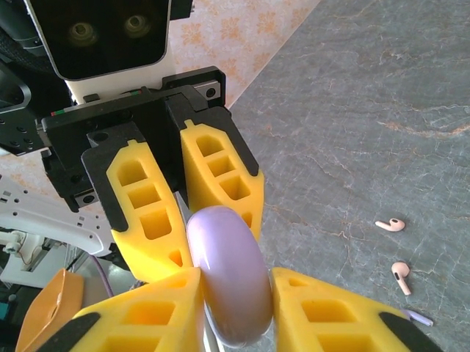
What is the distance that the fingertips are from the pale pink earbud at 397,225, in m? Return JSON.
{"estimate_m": 0.293}
